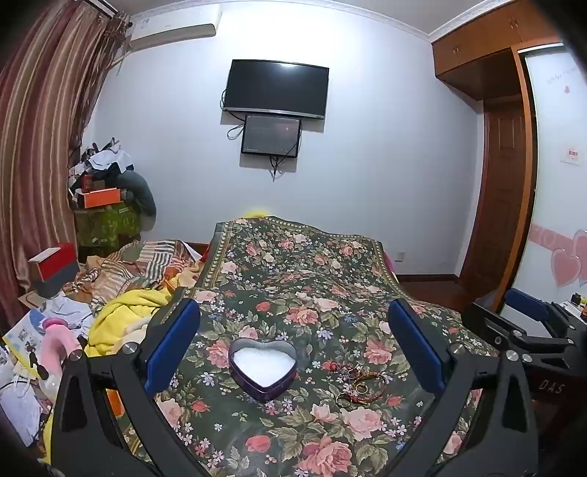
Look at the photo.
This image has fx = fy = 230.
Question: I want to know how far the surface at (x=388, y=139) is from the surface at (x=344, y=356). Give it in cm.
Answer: 172.9 centimeters

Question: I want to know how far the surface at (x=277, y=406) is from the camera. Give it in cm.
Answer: 23.3 centimeters

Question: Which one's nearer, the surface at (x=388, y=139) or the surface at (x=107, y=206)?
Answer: The surface at (x=107, y=206)

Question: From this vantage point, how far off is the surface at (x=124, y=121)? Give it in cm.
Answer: 132.1 centimeters

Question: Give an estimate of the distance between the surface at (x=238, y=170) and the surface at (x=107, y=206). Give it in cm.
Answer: 99.7 centimeters

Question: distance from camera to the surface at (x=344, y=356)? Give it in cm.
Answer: 33.7 centimeters

